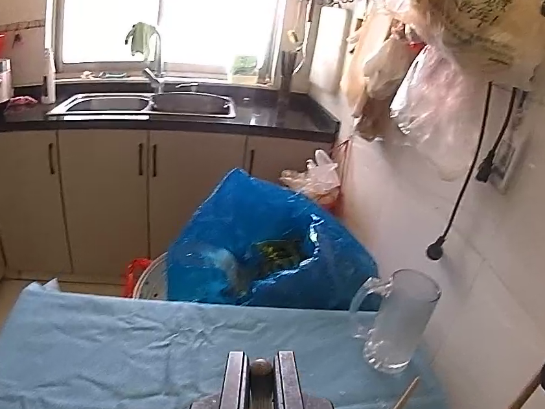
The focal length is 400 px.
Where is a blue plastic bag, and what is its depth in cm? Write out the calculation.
Pixel: (259, 244)
Edge pixels: (181, 233), (360, 244)
Span in the image = sqrt((360 - 181)^2 + (244 - 233)^2) = 179 px
Physical span ≈ 40.2 cm
Depth = focal length * physical span / span in the image = 400 * 40.2 / 179 = 89.8 cm
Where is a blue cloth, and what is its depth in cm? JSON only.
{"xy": [83, 381], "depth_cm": 49.8}
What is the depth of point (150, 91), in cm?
174.5
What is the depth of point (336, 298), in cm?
80.0
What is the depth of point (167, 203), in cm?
155.3
